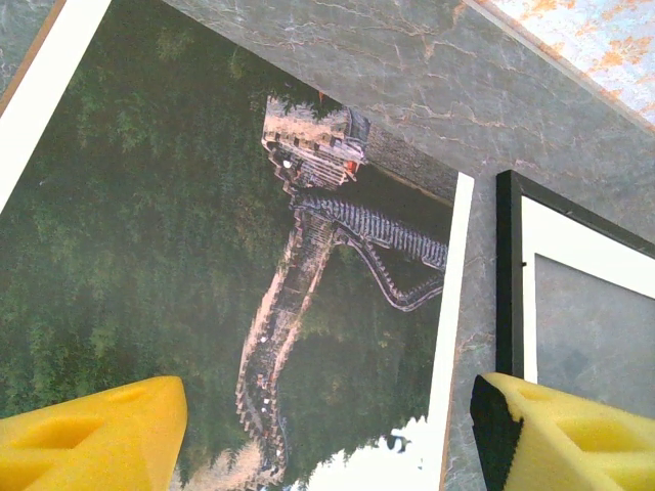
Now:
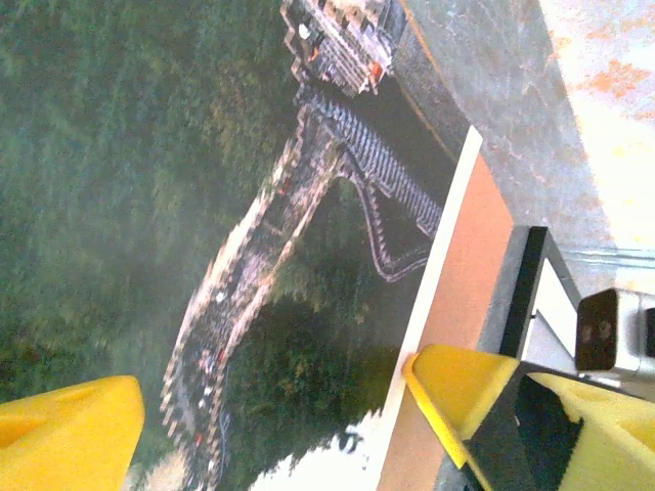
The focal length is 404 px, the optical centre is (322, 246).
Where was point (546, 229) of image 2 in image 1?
[511, 172]
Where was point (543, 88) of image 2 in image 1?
[460, 39]
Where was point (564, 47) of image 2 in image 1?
out of view
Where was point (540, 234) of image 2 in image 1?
[507, 179]
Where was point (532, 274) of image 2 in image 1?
[509, 222]
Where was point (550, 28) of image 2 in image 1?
out of view
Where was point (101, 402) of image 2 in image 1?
on the gripper
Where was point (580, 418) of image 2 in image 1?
on the gripper
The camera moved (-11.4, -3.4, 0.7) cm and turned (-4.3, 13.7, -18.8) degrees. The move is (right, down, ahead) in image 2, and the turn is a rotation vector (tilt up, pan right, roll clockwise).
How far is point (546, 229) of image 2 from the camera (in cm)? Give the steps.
In image 1: (511, 172)
Lens distortion: small
Corrected for the turn = (511, 172) rotated by (4.3, -13.7, 18.8) degrees = (423, 194)
Parallax in x = 423 − 546 = -123 px
Pixels from centre = 423 − 322 = 101 px
Depth = (focal length × move right − pixels from centre × move ahead) ÷ parallax = (404 × (-11.4) − 101 × 0.7) ÷ (-123) = (-4605.6 − 70.7) ÷ (-123) = -4676.3 ÷ (-123) = 38.0 cm
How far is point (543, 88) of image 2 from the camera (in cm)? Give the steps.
In image 1: (460, 39)
Lens distortion: small
Corrected for the turn = (460, 39) rotated by (4.3, -13.7, 18.8) degrees = (424, 55)
Parallax in x = 424 − 543 = -119 px
Pixels from centre = 424 − 322 = 102 px
Depth = (focal length × move right − pixels from centre × move ahead) ÷ parallax = (404 × (-11.4) − 102 × 0.7) ÷ (-119) = (-4605.6 − 71.4) ÷ (-119) = -4677 ÷ (-119) = 39.3 cm
